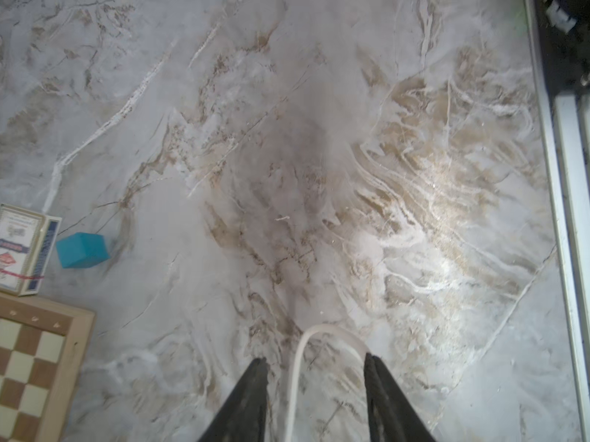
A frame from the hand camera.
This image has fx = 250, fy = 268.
- how far forward must the claw go to be level with the wooden chessboard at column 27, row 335
[meters] Number only.
= 0.124
- How far do the fingertips need to slide left or right to match up with the small teal cube (meters)?
= left 0.256
- how far do the fingers have to go forward to get to the small teal cube
[meters] Number only.
= 0.170
- The wooden chessboard, left or right of the fingertips, and how much (meters)?
= left 0.304
